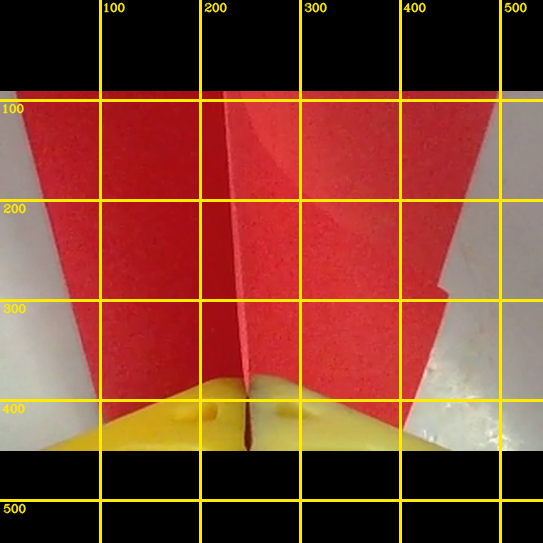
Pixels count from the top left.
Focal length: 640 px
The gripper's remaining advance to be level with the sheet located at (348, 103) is 2.8 inches.
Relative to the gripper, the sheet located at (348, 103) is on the right.
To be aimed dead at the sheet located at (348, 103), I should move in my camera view up.
